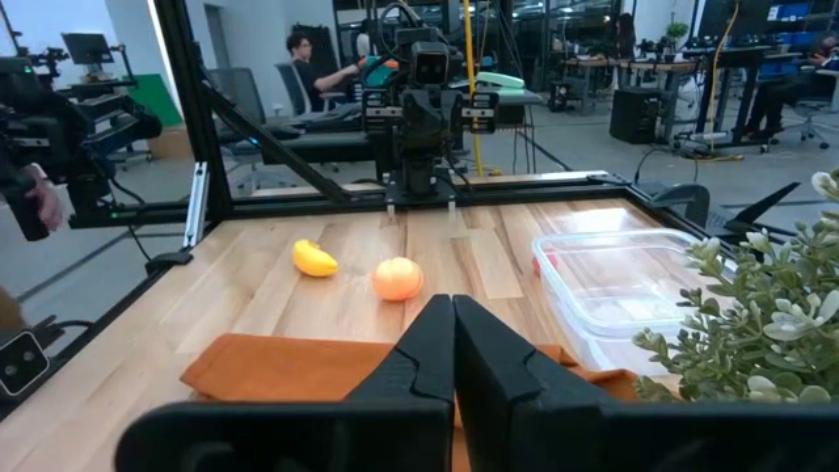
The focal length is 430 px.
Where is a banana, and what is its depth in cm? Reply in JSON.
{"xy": [316, 262], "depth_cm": 54.1}
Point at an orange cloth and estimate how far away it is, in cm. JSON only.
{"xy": [252, 367], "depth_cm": 37.5}
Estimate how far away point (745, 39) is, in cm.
427.8
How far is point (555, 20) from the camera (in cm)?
454.5
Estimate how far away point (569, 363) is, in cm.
34.8
